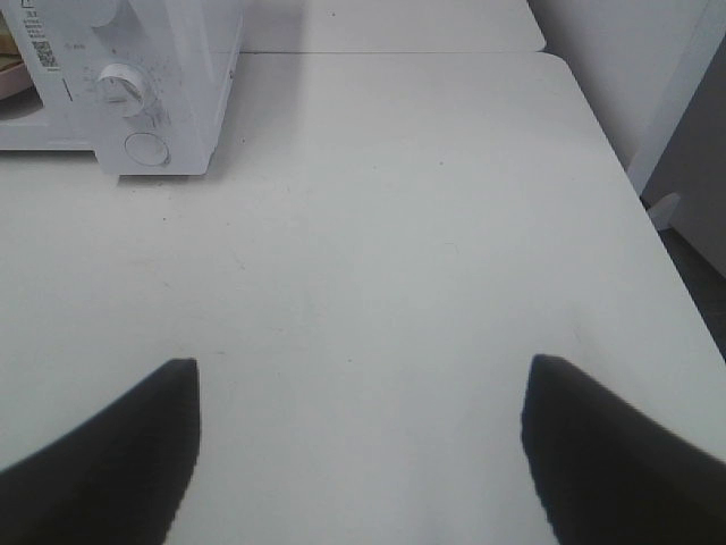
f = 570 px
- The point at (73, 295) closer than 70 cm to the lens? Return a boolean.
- True
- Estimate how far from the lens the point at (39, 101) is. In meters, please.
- 0.537 m
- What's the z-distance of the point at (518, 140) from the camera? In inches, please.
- 23.2 in
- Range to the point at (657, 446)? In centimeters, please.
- 8.3 cm
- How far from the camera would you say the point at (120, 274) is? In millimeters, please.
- 461 mm
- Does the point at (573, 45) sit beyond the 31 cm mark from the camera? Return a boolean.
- True
